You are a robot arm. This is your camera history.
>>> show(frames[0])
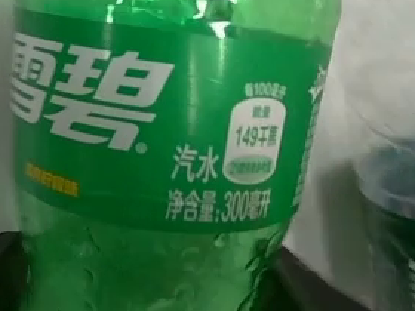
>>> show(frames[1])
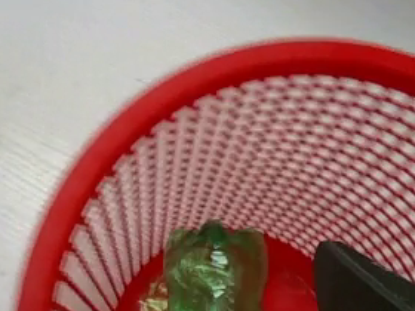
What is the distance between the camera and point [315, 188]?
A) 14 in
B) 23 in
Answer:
A
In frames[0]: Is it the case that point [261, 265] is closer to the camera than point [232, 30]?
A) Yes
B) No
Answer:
B
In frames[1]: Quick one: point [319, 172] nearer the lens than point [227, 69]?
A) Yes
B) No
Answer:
B
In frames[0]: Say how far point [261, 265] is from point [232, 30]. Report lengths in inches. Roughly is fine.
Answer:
2 in
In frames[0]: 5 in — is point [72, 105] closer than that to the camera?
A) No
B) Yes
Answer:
B
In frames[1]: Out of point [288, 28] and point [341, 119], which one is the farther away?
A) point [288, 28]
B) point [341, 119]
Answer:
A
